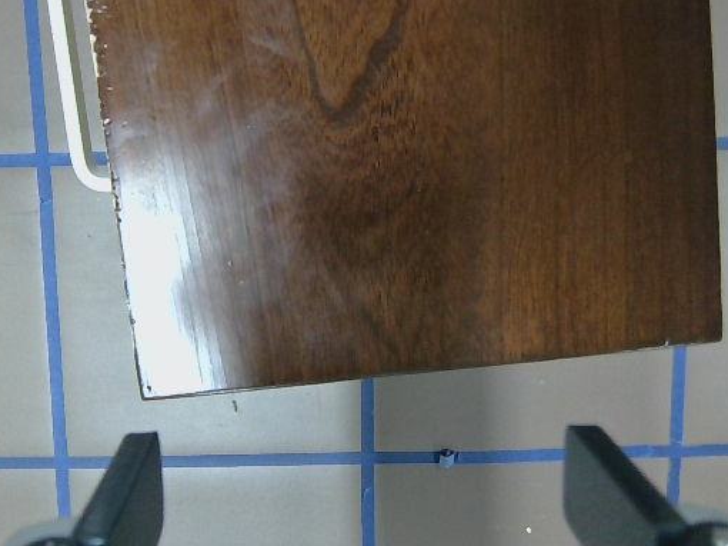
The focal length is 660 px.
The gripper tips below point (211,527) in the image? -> Nope.
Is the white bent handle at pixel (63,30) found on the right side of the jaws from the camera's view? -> Nope
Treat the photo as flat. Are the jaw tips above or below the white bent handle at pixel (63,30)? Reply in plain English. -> In the photo, the jaw tips are below the white bent handle at pixel (63,30).
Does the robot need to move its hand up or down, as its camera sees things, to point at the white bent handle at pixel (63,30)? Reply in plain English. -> Nudge it up.
